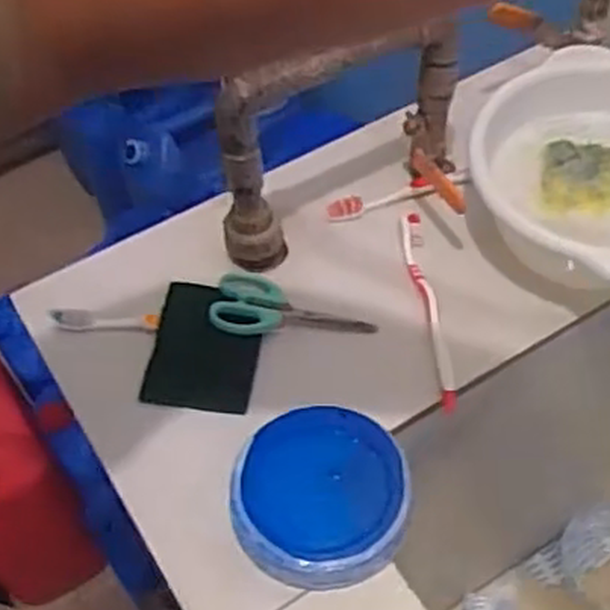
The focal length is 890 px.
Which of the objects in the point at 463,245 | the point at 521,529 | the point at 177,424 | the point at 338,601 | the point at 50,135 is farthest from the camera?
the point at 50,135

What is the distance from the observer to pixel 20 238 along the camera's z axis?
205.3cm

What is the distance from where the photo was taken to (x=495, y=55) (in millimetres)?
801

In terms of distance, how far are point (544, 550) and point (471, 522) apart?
5.92 inches

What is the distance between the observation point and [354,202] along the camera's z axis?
0.727m

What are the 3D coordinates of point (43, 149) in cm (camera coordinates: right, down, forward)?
(-53.4, -31.6, 187.1)

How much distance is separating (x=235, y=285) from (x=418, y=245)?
0.152 m

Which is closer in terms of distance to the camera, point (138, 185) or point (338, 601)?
point (338, 601)

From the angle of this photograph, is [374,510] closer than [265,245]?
Yes

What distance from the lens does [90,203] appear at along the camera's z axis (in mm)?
2046

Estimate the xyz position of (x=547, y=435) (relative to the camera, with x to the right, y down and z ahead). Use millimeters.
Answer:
(238, 128, 853)

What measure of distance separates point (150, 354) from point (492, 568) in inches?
19.05

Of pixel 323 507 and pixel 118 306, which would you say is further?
pixel 118 306

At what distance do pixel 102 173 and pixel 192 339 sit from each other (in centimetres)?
103.7

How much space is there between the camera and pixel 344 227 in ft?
2.380

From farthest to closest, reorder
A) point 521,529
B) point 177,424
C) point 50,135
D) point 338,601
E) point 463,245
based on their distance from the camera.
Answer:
point 50,135 → point 521,529 → point 463,245 → point 177,424 → point 338,601

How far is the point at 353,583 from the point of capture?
0.551 meters

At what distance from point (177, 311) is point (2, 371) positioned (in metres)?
0.691

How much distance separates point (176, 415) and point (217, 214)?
17.8cm

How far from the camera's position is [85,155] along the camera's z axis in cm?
165.5

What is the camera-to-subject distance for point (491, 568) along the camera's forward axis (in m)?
0.935

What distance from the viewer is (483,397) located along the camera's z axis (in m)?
0.796

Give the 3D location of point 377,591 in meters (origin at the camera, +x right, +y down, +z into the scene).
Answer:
(0.046, 0.182, 0.549)
